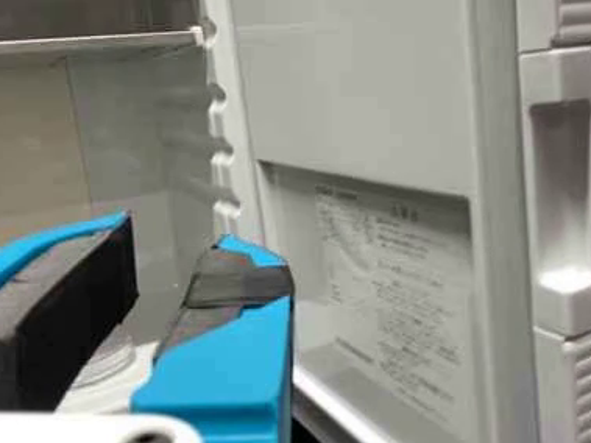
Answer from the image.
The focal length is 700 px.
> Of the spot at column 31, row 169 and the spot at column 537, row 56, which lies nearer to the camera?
the spot at column 537, row 56
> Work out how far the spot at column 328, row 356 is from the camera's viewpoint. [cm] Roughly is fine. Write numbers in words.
forty-seven centimetres
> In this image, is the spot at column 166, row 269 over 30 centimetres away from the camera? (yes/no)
yes
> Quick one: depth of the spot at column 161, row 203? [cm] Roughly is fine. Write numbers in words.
fifty centimetres
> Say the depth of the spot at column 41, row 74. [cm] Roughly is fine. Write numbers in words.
forty-six centimetres
